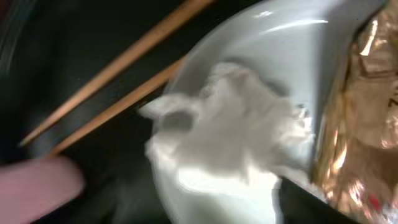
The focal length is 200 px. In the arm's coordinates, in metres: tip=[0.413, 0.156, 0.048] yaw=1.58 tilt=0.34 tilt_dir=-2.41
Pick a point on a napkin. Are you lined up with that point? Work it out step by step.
Napkin: pixel (230, 131)
Going straight down, the gripper lands at: (213, 149)
Offset right in the picture ≈ 0.011 m
Offset up in the picture ≈ 0.013 m
Picture right, in the arm's axes = (cos(yaw), sin(yaw)) = (cos(1.58), sin(1.58)) = (-0.009, 1.000)
Picture up, in the arm's axes = (-sin(yaw), cos(yaw)) = (-1.000, -0.009)
Move = offset right × picture right + offset up × picture up = 0.011 × (-0.009, 1.000) + 0.013 × (-1.000, -0.009) = (-0.013, 0.011) m
Target = tip + move = (0.413, 0.156) + (-0.013, 0.011) = (0.400, 0.167) m
Length of the move = √((-0.013)² + 0.011²) = 0.017 m
Lined up (within 0.02 m)? 0.017 < 0.02, so yes
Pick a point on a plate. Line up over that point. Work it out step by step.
Plate: pixel (280, 37)
Going straight down, the gripper lands at: (213, 149)
Offset right in the picture ≈ 0.039 m
Offset up in the picture ≈ 0.073 m
Picture right, in the arm's axes = (cos(yaw), sin(yaw)) = (cos(1.58), sin(1.58)) = (-0.009, 1.000)
Picture up, in the arm's axes = (-sin(yaw), cos(yaw)) = (-1.000, -0.009)
Move = offset right × picture right + offset up × picture up = 0.039 × (-0.009, 1.000) + 0.073 × (-1.000, -0.009) = (-0.073, 0.038) m
Target = tip + move = (0.413, 0.156) + (-0.073, 0.038) = (0.340, 0.194) m
Length of the move = √((-0.073)² + 0.038²) = 0.082 m
Lined up already (within 0.02 m)? 0.082 ≥ 0.02, so no
